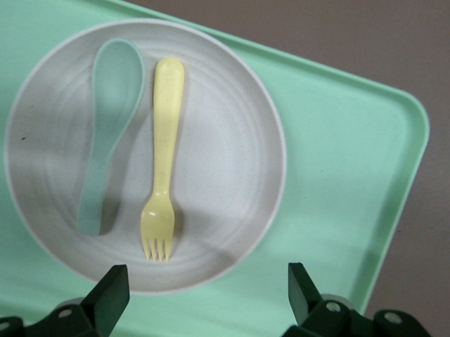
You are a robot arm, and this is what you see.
> If the camera pans left, will the tray seen at (356, 131) drift toward the middle of the frame?
no
> Which side of the tray seen at (356, 131) do I nudge, right or left, so it ends up farther from the middle of the image?
left
